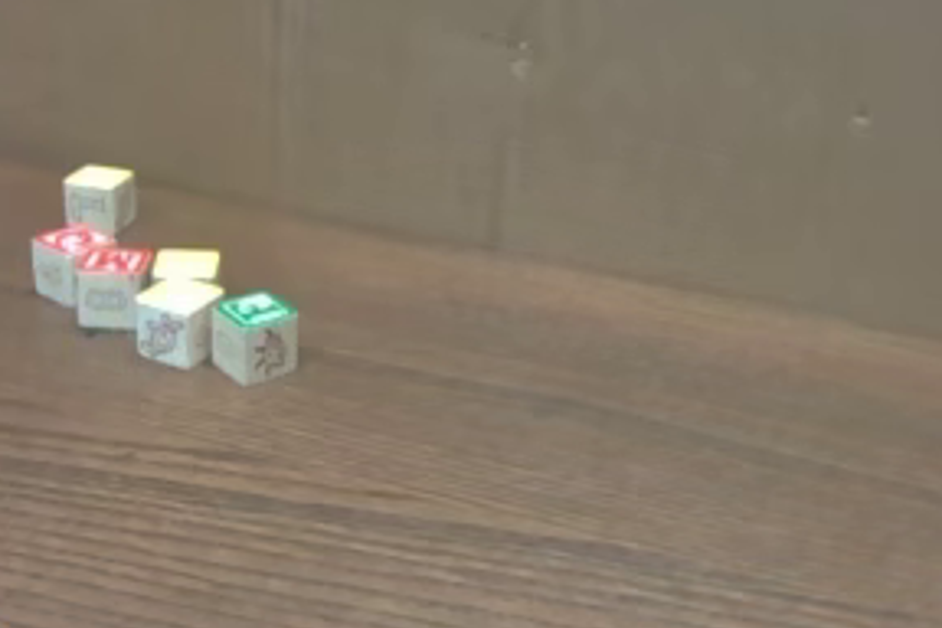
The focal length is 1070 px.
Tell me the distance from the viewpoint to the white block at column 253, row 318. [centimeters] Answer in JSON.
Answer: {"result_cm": 47.7}
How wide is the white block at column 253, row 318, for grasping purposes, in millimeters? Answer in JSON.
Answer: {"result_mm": 37}
